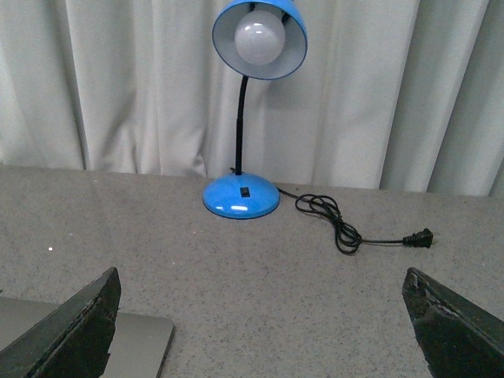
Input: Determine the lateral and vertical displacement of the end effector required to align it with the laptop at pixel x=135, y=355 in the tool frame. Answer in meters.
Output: 0.100 m to the left, 0.240 m down
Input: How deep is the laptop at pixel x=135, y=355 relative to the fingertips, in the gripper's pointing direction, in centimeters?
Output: ~14.4 cm
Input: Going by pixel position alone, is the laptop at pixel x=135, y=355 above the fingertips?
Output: no
